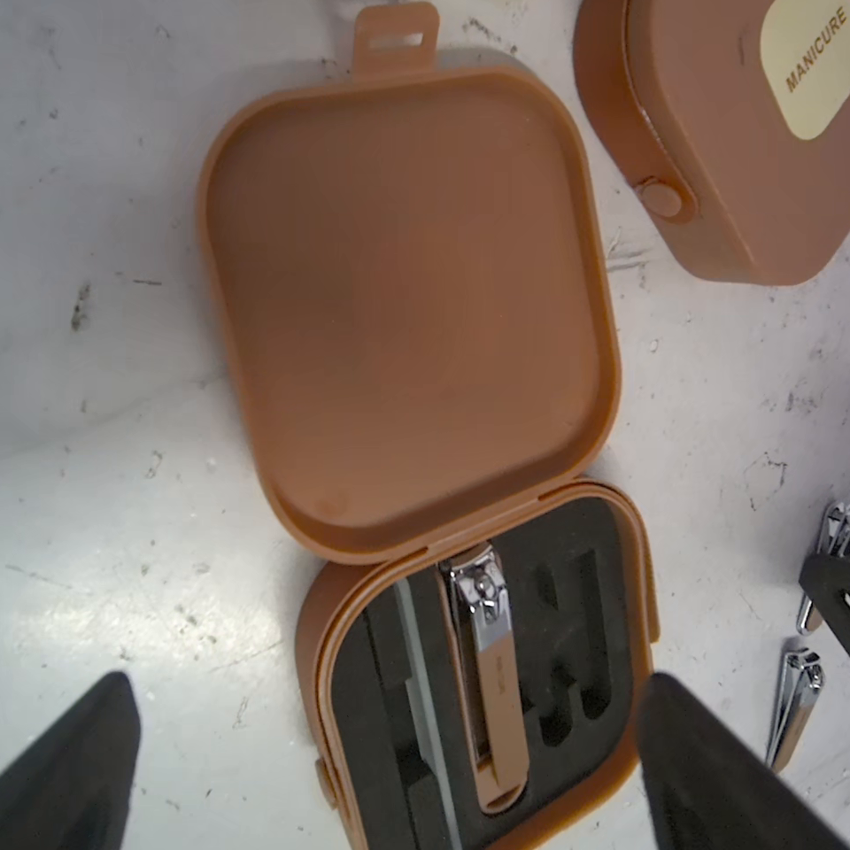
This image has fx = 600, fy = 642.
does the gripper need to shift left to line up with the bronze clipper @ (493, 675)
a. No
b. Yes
a.
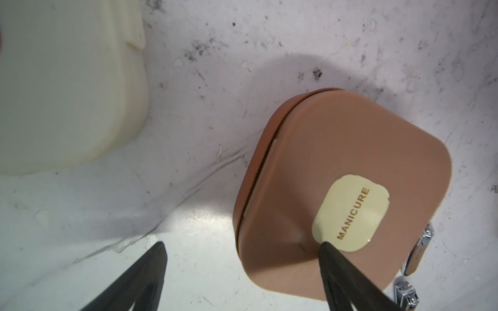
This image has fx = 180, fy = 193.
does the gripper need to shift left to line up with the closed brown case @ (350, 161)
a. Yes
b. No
b.
